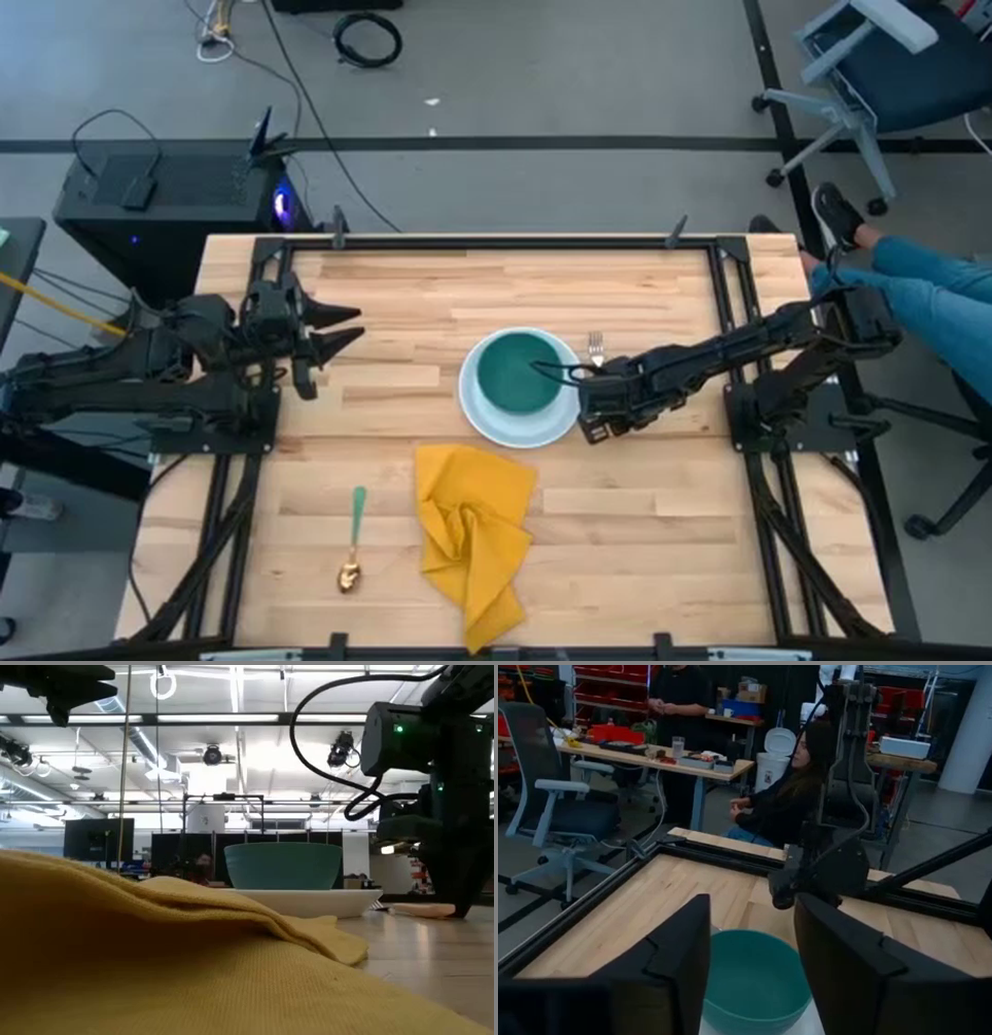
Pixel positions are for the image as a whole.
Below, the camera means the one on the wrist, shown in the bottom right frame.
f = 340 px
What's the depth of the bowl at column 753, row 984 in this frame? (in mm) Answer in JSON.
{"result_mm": 457}
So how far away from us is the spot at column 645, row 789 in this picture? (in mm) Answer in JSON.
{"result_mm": 3752}
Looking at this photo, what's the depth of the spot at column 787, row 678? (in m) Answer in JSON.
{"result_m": 4.593}
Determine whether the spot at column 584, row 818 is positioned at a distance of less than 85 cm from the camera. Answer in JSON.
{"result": false}
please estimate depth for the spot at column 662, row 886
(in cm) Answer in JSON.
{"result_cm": 70.4}
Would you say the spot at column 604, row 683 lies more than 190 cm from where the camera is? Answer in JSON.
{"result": true}
